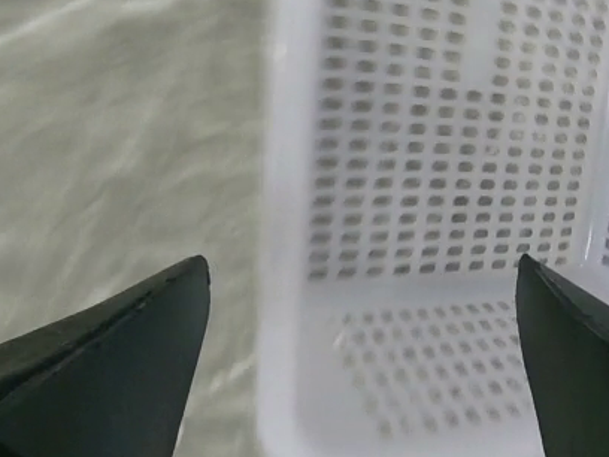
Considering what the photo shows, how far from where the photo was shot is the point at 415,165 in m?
0.299

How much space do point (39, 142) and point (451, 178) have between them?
19.4 centimetres

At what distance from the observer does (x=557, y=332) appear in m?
0.108

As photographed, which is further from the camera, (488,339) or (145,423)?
(488,339)

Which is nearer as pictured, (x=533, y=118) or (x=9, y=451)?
(x=9, y=451)

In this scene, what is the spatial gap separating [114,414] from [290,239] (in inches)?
7.54

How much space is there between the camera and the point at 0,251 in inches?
10.01

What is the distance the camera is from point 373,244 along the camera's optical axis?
0.306 metres

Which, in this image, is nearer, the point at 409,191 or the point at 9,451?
the point at 9,451

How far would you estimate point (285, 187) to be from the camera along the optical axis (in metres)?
0.283

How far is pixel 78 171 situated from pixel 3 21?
62mm

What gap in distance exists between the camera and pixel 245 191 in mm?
278

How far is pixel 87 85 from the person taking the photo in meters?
0.246

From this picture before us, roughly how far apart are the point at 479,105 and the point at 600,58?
86 millimetres

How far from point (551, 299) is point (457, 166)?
0.204 meters

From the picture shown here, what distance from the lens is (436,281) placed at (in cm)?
32.5

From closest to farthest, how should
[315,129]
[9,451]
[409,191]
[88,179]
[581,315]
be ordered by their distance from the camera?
[9,451] → [581,315] → [88,179] → [315,129] → [409,191]

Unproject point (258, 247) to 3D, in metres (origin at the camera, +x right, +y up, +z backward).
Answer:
(-0.021, -0.009, -0.288)

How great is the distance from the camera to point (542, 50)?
0.991 feet

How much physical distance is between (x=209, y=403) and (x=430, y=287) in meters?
0.130

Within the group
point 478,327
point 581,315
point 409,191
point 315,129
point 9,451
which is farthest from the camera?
point 478,327

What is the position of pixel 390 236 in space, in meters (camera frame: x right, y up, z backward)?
(0.046, -0.004, -0.307)

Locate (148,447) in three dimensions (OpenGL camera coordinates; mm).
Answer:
(-29, -41, -118)
